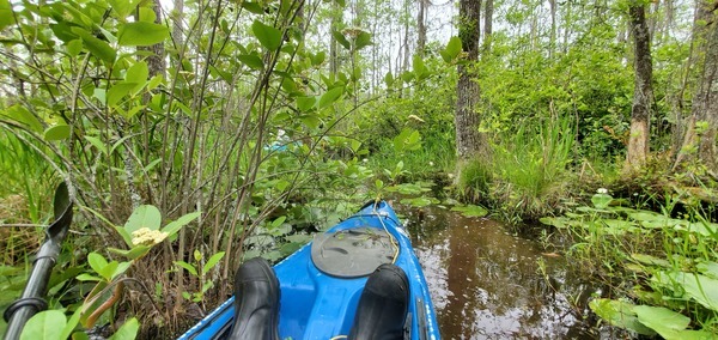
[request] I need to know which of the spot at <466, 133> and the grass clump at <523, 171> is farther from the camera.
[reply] The spot at <466, 133>.
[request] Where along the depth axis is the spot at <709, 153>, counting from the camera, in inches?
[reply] 87.9 in.
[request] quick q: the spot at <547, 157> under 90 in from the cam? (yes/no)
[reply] No.
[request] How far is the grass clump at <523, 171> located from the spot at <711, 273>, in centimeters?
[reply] 171.8 cm.
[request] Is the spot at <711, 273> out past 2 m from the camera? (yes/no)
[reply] No.
